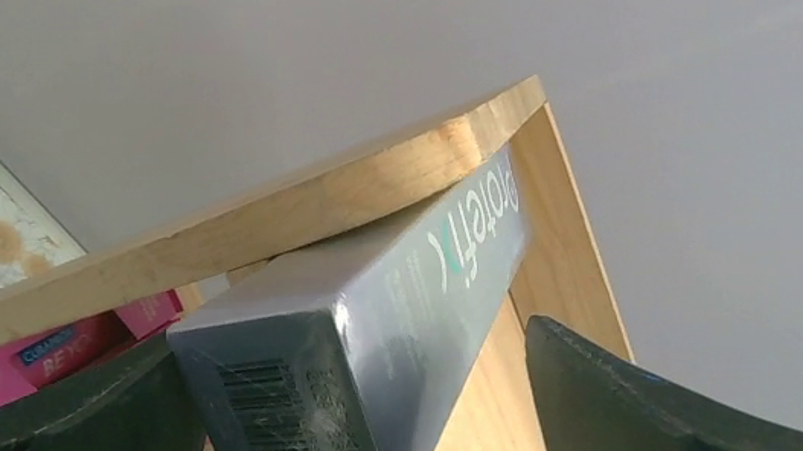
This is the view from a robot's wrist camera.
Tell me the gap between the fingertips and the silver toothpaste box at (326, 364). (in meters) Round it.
0.05 meters, roughly.

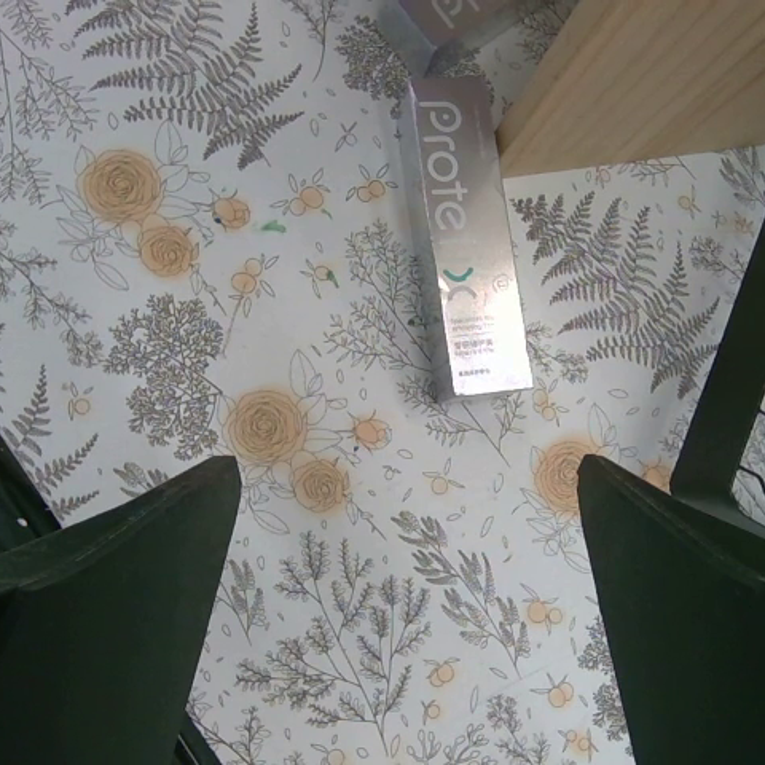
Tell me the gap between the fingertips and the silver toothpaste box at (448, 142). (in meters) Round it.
0.23 meters, roughly.

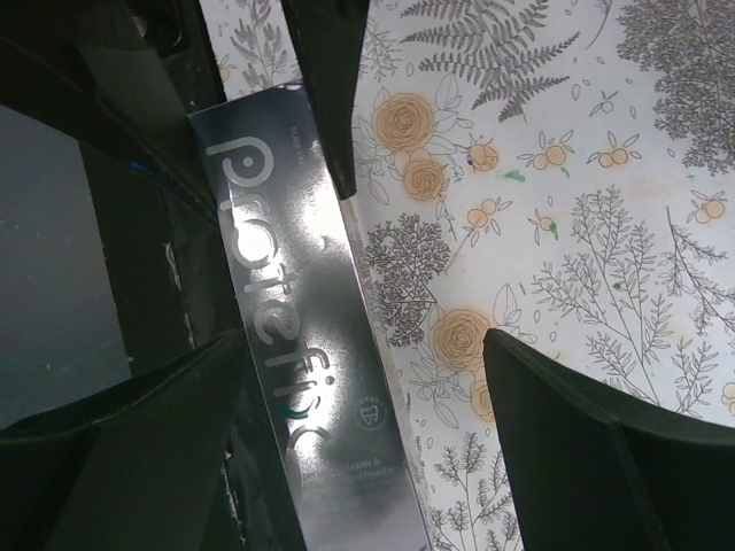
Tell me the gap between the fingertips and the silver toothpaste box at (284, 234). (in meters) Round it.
0.04 meters, roughly.

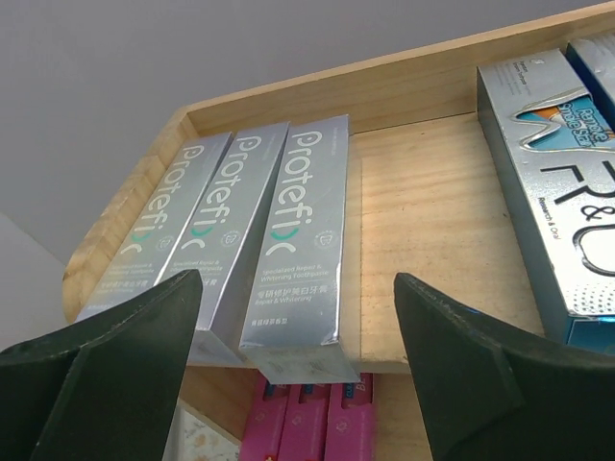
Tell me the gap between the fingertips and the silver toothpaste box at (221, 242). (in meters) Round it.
0.07 meters, roughly.

